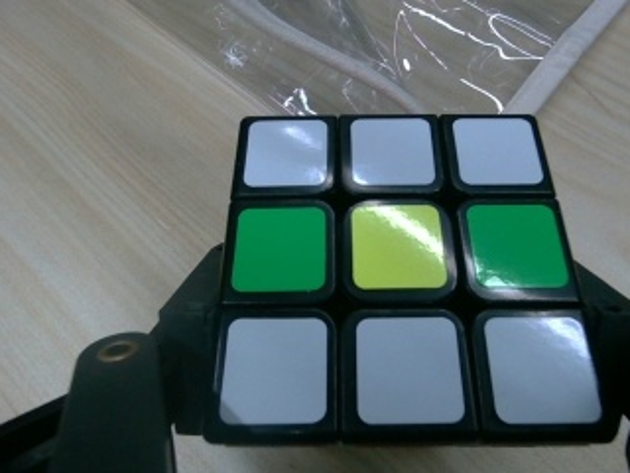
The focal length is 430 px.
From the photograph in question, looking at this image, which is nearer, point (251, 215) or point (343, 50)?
point (251, 215)

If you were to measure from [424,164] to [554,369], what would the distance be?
0.139 feet

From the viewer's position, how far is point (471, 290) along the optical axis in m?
0.07

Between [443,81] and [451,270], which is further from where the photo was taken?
[443,81]

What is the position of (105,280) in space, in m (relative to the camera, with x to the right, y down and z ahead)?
(-0.069, 0.015, 0.145)

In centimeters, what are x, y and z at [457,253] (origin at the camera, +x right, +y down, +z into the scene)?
(2.5, 0.3, 7.4)

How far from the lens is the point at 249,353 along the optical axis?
0.07m

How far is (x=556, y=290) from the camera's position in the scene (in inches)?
2.70

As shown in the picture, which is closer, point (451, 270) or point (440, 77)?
point (451, 270)

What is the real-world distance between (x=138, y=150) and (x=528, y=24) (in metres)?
0.17

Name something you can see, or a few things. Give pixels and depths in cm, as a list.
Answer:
- puzzle cube [400, 286]: 7.1 cm

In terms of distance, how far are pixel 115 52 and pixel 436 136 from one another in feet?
0.53

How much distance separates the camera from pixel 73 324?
14.0cm

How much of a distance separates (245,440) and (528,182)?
0.07 meters

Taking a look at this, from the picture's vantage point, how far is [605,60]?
0.554 ft

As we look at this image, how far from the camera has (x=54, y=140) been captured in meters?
0.17

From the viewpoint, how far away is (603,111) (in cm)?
15.9

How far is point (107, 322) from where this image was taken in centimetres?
14.0
